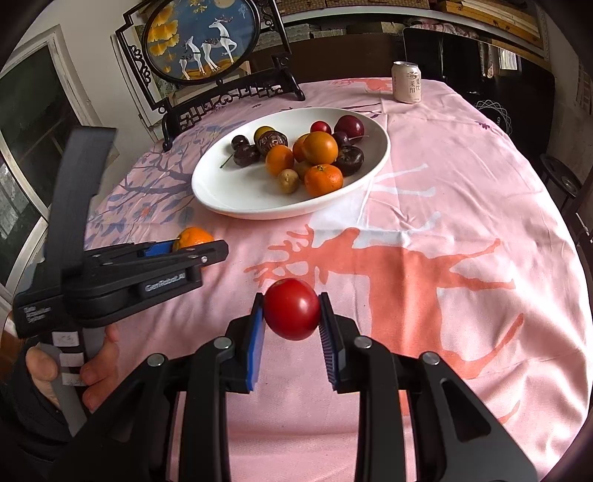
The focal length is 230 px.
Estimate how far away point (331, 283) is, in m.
0.177
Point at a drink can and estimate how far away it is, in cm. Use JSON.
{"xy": [406, 76], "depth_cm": 32.5}
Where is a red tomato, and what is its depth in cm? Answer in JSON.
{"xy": [291, 303], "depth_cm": 10.4}
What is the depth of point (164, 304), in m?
0.200
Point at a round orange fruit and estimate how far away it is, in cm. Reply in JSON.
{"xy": [324, 178], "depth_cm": 20.7}
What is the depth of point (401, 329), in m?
0.139
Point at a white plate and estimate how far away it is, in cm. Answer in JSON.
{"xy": [235, 191], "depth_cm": 27.4}
